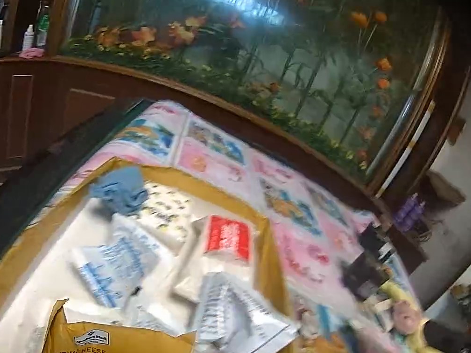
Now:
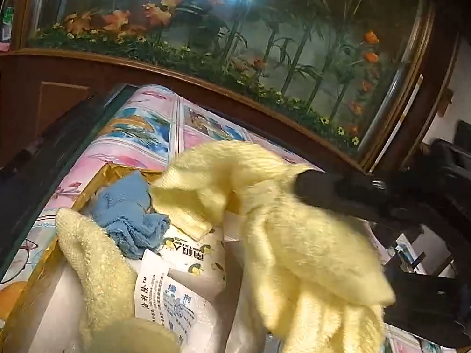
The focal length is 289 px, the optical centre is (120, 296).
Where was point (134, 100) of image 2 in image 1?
[147, 112]
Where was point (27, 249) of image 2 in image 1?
[48, 208]
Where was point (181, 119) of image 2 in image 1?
[185, 131]
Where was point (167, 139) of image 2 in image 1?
[168, 146]
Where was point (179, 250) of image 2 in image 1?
[153, 215]
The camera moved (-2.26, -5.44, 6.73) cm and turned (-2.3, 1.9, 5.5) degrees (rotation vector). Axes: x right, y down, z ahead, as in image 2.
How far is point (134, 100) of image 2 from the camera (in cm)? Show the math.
In image 1: (147, 112)
Lens distortion: too large to triangulate
Depth by eye ≈ 38.7 cm
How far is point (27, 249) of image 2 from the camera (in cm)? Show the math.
In image 1: (48, 208)
Lens distortion: too large to triangulate
Depth by eye ≈ 18.1 cm
